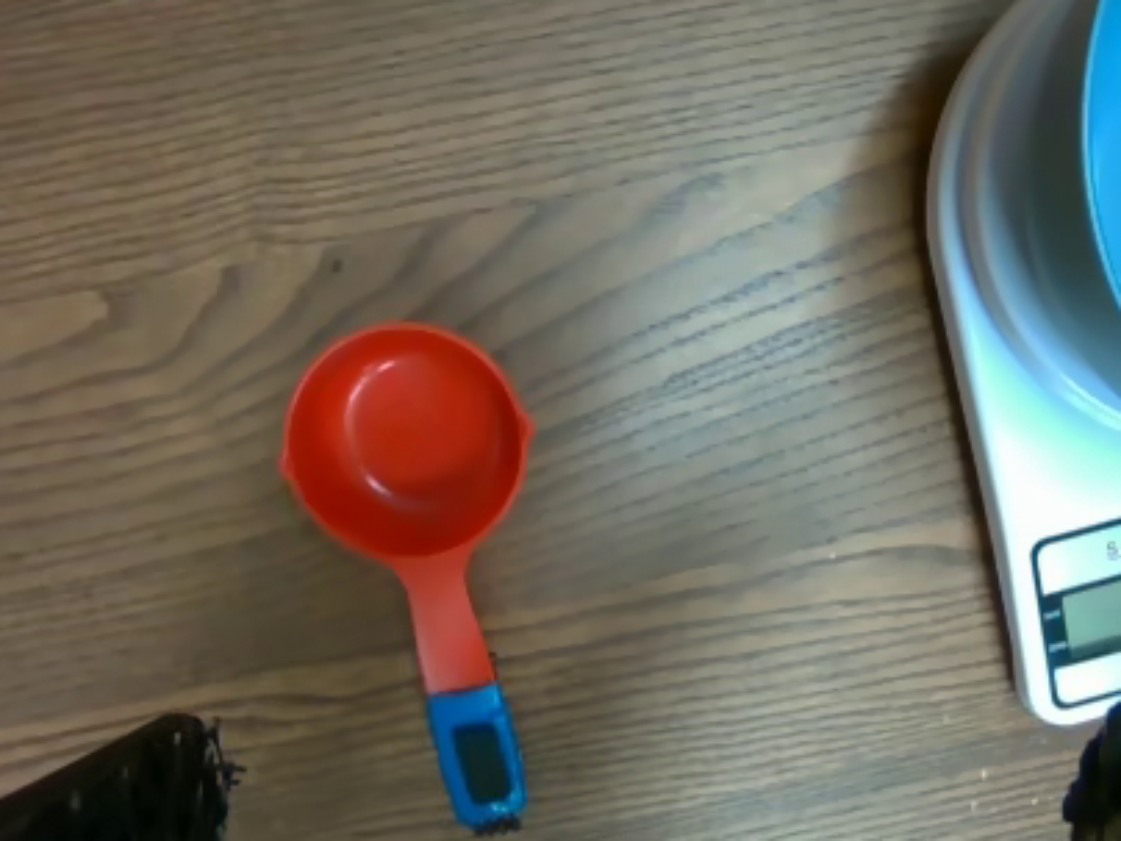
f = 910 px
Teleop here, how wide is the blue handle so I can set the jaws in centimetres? 2.2cm
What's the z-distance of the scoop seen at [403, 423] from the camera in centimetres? 26.3cm
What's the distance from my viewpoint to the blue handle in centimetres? 25.9cm
